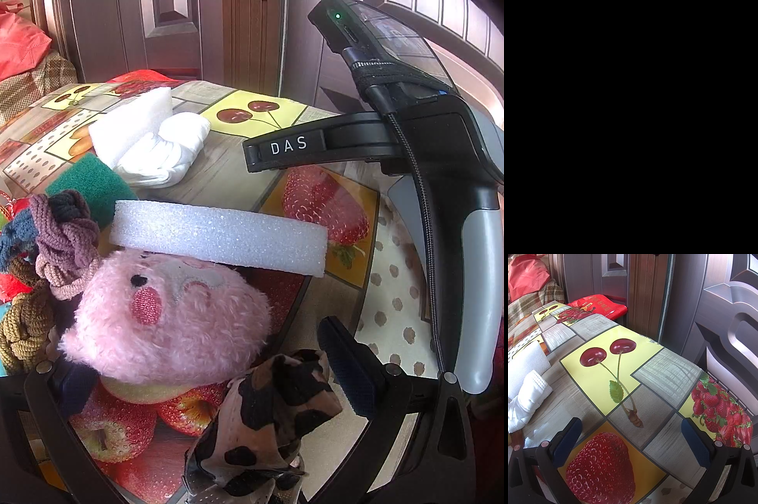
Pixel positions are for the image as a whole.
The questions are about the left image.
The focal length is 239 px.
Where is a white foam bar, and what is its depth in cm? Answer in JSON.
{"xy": [217, 236], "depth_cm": 9.7}
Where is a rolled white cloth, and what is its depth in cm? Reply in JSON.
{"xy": [167, 154], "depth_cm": 14.8}
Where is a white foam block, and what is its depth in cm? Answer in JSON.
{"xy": [132, 124], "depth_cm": 16.4}
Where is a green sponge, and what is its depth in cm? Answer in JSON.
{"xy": [86, 182], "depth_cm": 12.7}
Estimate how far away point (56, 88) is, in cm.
45.5
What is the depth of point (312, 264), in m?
0.096
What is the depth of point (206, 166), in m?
0.186
